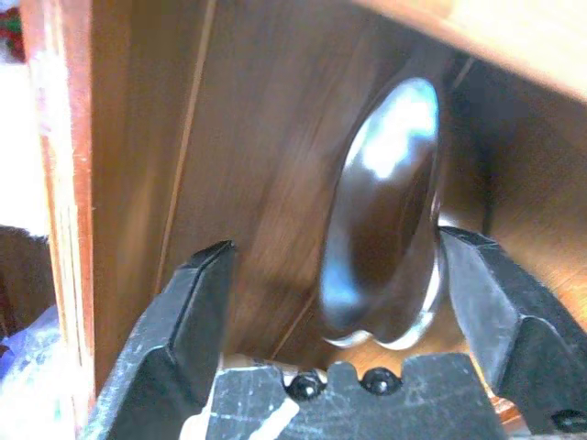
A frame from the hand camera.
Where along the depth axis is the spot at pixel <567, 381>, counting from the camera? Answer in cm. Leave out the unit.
6.5
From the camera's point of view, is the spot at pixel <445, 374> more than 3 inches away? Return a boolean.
false
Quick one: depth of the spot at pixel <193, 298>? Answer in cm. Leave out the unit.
8.0
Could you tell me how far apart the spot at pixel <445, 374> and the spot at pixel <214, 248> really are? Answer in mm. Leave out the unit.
70
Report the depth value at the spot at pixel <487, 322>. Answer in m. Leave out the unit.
0.080
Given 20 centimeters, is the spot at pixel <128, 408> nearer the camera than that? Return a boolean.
true
